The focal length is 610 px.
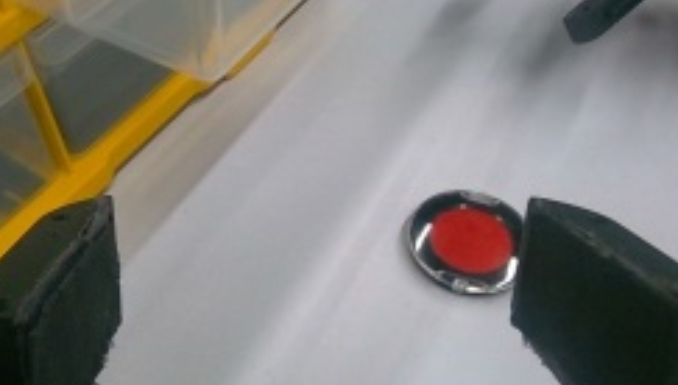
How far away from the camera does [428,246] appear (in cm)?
30.8

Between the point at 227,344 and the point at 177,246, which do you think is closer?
the point at 227,344

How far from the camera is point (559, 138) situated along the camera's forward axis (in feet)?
1.244

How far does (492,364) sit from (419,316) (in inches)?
1.48

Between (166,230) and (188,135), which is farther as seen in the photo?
(188,135)

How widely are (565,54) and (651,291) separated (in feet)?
1.282

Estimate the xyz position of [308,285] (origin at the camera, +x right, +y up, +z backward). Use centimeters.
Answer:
(-1.6, -4.6, -29.9)

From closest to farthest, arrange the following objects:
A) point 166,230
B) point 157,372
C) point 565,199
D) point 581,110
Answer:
1. point 157,372
2. point 166,230
3. point 565,199
4. point 581,110

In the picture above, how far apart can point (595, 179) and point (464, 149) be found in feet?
0.239

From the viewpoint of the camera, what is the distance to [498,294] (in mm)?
304

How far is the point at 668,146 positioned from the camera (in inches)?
14.94

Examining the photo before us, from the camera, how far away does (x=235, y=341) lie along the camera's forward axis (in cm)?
27.6

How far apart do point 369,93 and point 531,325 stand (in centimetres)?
31.0

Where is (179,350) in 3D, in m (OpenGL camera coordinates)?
(-0.074, -0.073, -0.271)

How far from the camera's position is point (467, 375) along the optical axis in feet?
0.903

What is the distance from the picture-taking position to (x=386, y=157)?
36.0 cm

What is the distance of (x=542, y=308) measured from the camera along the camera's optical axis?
0.096 m

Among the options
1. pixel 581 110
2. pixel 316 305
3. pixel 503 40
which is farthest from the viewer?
pixel 503 40

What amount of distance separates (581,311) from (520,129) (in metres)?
0.309

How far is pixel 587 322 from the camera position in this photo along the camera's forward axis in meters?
0.086

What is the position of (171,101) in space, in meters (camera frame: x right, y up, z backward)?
(-0.100, 0.054, -0.352)

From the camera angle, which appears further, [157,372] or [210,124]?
[210,124]

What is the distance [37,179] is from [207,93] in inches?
5.19
